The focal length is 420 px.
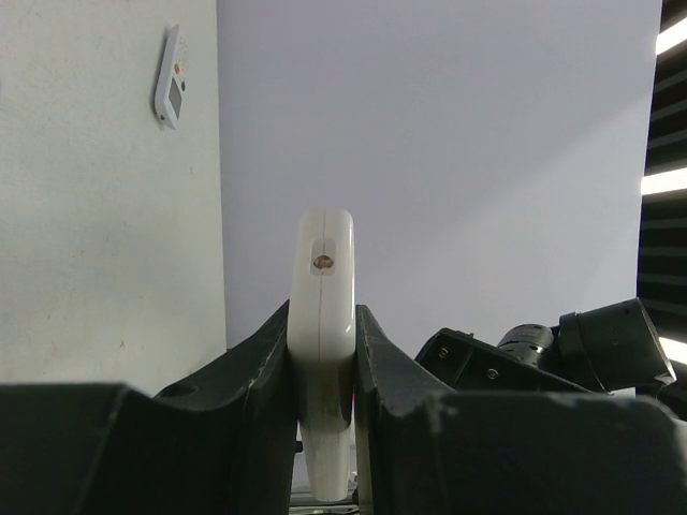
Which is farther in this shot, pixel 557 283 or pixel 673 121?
pixel 673 121

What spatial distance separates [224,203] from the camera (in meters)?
0.84

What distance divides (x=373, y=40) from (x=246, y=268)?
530 mm

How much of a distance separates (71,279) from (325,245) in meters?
0.29

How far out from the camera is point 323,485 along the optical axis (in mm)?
168

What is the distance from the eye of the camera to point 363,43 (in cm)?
85.2

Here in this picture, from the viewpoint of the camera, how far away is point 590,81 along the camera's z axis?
87.7cm

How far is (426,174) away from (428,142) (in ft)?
0.22

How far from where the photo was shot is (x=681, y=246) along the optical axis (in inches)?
69.19

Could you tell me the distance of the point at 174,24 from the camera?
56.6 centimetres

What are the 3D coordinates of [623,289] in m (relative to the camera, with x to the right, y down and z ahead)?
(0.609, 0.058, 0.902)

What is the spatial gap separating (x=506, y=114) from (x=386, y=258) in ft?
1.27

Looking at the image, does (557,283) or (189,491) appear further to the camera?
(557,283)

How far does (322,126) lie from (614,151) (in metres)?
0.62

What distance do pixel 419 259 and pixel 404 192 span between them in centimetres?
13.9

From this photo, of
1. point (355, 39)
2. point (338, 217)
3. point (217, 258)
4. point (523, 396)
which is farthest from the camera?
point (355, 39)

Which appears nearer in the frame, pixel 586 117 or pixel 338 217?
pixel 338 217

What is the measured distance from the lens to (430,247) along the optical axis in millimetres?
868

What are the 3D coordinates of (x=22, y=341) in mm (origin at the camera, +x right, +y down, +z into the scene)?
(-202, 50, 263)

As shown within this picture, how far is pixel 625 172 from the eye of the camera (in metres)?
0.89

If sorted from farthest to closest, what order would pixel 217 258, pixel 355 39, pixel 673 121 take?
1. pixel 673 121
2. pixel 355 39
3. pixel 217 258

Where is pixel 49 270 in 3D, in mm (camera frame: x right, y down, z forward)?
(-204, 6, 292)

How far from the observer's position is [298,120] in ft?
2.78
